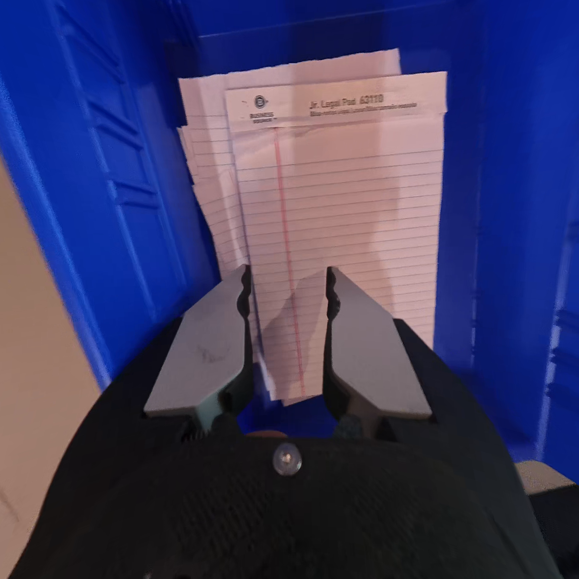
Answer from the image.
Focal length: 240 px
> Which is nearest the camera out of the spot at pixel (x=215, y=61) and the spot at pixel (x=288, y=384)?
The spot at pixel (x=215, y=61).
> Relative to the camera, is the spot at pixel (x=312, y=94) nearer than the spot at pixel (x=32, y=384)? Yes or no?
Yes.
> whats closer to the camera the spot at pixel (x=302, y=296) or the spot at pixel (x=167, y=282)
The spot at pixel (x=167, y=282).
